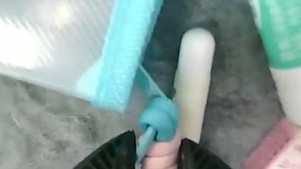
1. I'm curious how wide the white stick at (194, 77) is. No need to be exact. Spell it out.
one centimetre
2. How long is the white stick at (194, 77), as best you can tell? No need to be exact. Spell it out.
four centimetres
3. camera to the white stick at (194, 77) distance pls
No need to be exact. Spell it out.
twelve centimetres
